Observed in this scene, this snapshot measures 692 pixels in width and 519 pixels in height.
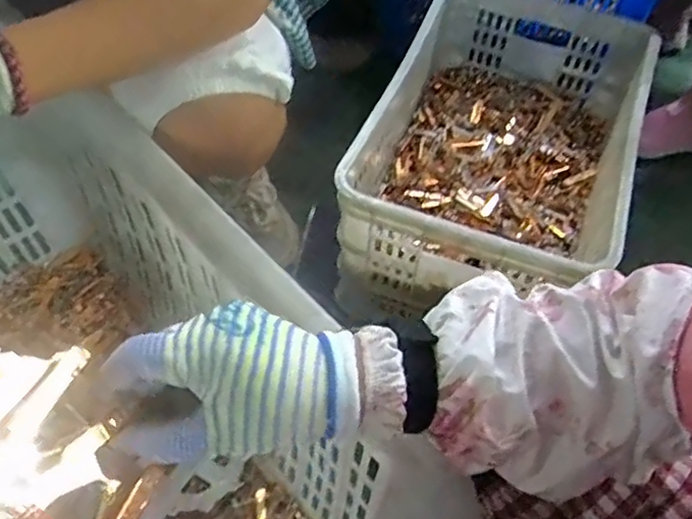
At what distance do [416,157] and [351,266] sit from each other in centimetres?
22.7

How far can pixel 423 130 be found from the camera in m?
1.01

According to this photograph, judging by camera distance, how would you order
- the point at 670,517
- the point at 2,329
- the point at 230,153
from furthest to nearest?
the point at 2,329 > the point at 230,153 > the point at 670,517

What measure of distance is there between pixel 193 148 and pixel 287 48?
0.582 feet

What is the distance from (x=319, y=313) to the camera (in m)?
0.54

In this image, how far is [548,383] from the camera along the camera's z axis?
14.52 inches

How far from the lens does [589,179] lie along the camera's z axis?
95.1cm

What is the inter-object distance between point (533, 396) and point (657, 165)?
871 millimetres

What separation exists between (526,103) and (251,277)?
2.176 feet

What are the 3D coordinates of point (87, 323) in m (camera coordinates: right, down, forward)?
(-0.387, 0.097, 0.954)

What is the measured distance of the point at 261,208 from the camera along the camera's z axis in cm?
99.9

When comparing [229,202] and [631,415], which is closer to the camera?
[631,415]

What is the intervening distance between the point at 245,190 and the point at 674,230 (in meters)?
0.78

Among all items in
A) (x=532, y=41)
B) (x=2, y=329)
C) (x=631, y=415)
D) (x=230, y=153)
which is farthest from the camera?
(x=532, y=41)

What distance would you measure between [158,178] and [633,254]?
95.2 centimetres

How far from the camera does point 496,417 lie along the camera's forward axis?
366 millimetres

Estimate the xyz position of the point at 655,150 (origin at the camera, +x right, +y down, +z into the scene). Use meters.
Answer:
(0.581, -0.204, 1.174)

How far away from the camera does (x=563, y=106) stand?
1.03 meters

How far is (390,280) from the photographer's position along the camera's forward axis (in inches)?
34.87

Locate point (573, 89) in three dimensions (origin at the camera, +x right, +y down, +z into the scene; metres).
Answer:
(0.369, -0.276, 1.021)

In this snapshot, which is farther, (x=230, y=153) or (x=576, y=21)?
(x=576, y=21)

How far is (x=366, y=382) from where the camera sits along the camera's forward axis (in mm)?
363

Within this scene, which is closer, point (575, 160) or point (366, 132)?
point (366, 132)
